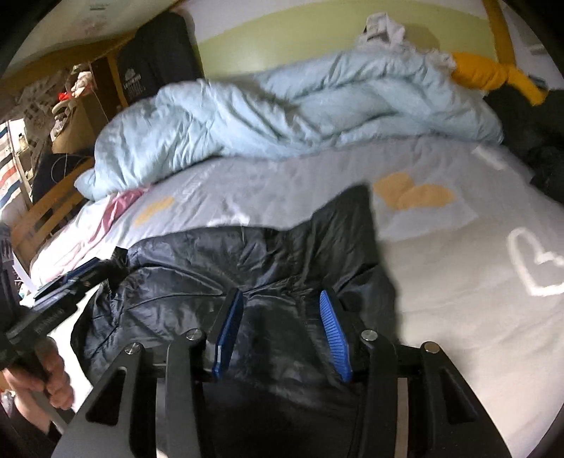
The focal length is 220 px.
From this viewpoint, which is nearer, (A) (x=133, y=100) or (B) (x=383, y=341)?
(B) (x=383, y=341)

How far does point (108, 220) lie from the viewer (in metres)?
0.546

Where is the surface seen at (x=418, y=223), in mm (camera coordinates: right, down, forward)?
(175, -17, 237)

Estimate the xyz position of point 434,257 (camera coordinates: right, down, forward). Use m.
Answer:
(0.169, 0.022, 0.194)

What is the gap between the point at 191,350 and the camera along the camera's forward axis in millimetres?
66

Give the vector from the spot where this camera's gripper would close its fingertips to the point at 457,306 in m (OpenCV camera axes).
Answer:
(0.163, 0.028, 0.015)

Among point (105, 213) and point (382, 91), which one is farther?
point (105, 213)

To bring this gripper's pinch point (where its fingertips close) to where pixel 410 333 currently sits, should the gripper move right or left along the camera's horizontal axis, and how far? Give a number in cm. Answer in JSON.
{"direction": "right", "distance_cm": 11.0}

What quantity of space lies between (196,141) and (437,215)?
0.656 meters

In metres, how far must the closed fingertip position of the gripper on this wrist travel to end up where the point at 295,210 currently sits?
0.222

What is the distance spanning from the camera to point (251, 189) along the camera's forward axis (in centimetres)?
44.5

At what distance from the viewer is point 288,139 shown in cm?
47.4

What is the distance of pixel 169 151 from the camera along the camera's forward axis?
0.595m

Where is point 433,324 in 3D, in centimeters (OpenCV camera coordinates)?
(13.4, 7.7, 14.5)

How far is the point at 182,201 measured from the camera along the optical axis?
49.2 cm

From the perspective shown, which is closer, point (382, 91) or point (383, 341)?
point (383, 341)

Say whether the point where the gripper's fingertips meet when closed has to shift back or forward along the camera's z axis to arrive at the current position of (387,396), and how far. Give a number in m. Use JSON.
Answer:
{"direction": "back", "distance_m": 0.085}

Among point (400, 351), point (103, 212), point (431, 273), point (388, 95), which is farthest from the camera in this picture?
point (103, 212)

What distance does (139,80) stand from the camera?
28.38 inches

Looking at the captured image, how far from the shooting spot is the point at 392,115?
45.4cm

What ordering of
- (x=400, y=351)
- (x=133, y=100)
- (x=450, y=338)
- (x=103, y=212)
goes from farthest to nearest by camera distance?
(x=133, y=100) → (x=103, y=212) → (x=450, y=338) → (x=400, y=351)

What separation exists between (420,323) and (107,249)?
61.6 centimetres

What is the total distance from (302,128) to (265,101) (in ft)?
0.432

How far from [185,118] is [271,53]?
1.540ft

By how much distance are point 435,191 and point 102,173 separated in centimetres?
90.1

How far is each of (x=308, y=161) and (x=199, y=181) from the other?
0.303m

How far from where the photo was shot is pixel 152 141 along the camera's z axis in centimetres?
56.5
